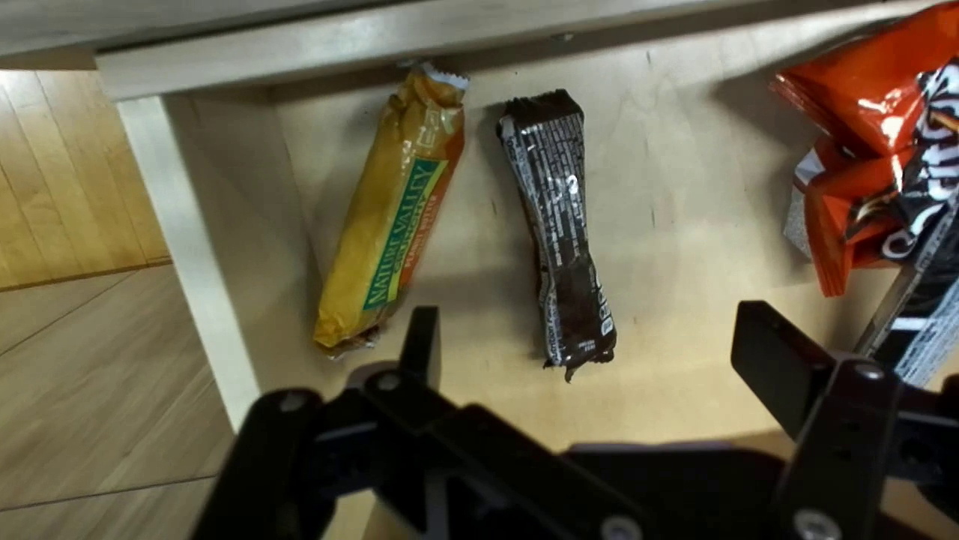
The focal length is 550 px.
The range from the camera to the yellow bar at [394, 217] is 21.2 cm.
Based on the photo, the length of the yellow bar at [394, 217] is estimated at 12.5 cm.
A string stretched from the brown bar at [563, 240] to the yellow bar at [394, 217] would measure 6.6 cm.
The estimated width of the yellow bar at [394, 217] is 3.7 cm.
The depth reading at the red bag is 19.4 cm.
